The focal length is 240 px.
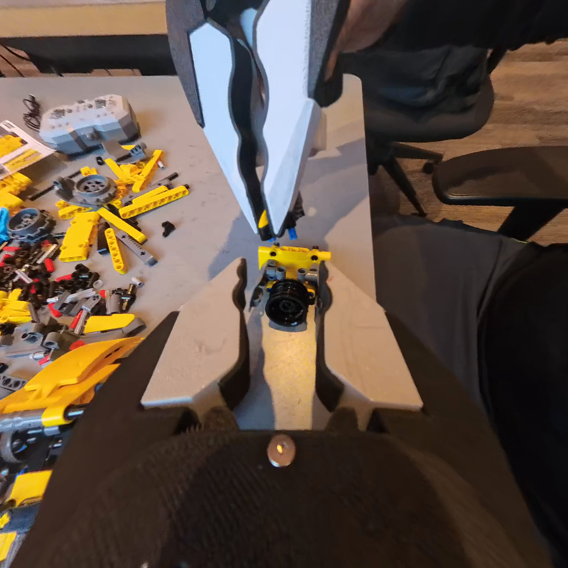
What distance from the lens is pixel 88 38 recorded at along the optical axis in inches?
15.14

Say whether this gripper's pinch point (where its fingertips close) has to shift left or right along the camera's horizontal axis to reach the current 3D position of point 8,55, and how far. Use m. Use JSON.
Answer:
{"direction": "left", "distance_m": 0.707}

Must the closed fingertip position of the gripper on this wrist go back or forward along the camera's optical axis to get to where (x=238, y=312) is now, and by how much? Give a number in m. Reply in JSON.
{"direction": "back", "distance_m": 0.059}

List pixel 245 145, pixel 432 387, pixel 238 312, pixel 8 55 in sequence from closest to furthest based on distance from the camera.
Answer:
pixel 432 387, pixel 238 312, pixel 245 145, pixel 8 55

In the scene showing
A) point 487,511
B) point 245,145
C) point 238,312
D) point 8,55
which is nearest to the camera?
point 487,511

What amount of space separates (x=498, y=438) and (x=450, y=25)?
0.353 metres

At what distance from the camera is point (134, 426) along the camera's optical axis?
0.057 meters

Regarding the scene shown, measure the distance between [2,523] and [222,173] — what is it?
29.1 centimetres

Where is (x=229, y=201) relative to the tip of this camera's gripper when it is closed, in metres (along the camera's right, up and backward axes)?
(-0.059, 0.073, -0.104)

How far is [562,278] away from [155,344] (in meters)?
0.315

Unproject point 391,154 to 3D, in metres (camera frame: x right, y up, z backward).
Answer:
(0.441, 0.532, -0.977)

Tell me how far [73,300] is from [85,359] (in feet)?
0.391

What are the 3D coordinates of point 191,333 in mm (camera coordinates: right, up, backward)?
(-32, -17, -83)

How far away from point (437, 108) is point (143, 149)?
0.816 meters

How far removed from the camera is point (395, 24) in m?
0.171

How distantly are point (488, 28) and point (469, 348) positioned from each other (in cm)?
28.7

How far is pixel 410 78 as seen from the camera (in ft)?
2.096

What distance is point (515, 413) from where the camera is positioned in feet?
0.673

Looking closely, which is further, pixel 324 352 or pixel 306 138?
pixel 306 138

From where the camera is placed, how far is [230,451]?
0.163ft

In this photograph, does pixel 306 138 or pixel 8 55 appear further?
pixel 8 55

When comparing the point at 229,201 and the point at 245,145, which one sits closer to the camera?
the point at 245,145

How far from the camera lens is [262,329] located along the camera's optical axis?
0.619 feet

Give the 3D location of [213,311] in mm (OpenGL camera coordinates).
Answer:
(-28, -11, -93)

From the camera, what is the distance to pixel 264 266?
0.176 metres

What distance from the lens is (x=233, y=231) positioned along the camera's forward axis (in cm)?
23.8

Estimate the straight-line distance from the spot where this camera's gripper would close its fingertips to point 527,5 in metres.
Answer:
0.273
